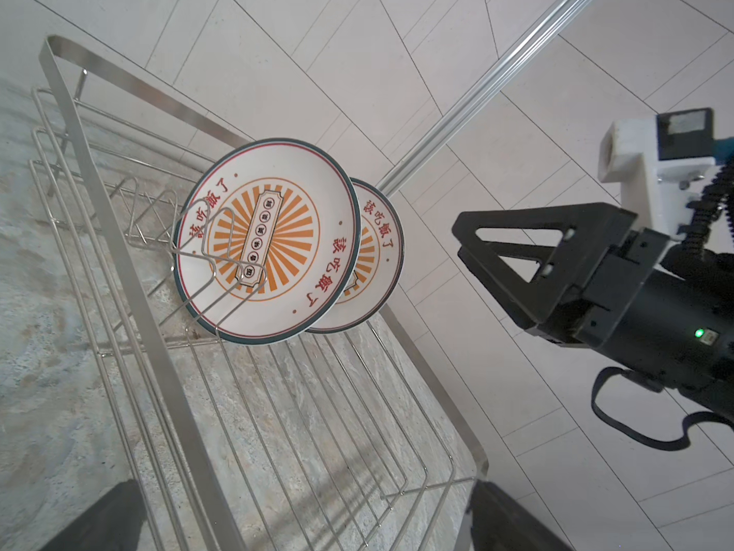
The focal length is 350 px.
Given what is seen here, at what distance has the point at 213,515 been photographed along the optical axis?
0.376ft

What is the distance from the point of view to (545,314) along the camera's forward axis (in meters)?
0.216

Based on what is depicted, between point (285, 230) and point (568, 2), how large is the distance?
0.745 metres

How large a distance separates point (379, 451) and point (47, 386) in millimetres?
353

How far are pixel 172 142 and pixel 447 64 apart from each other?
519 millimetres

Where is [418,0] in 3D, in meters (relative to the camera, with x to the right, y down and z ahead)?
(0.069, -0.382, 0.569)

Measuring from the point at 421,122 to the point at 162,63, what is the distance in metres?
0.536

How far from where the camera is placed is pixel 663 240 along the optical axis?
21.1 cm

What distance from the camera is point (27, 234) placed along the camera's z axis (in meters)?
0.223

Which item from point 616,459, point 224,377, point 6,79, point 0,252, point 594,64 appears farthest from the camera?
point 594,64

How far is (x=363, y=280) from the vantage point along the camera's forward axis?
1.332 feet

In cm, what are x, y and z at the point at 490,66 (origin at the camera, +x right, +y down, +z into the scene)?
(23.5, -39.0, 78.4)

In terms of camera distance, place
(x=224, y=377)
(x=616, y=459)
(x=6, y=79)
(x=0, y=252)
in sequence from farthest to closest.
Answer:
(x=616, y=459)
(x=6, y=79)
(x=224, y=377)
(x=0, y=252)

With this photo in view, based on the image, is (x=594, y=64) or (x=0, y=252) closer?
(x=0, y=252)

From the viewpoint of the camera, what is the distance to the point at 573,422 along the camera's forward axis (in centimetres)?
68.5

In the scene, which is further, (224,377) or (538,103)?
(538,103)

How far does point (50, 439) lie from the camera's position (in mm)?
163

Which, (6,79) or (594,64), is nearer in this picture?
(6,79)

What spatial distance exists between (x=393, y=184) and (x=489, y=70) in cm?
27.2

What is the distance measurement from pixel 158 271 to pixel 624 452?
0.771 m

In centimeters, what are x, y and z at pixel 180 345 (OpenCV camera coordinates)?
(-16.2, 5.6, 27.2)

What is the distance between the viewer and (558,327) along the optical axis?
240 mm

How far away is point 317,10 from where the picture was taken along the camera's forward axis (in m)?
0.485
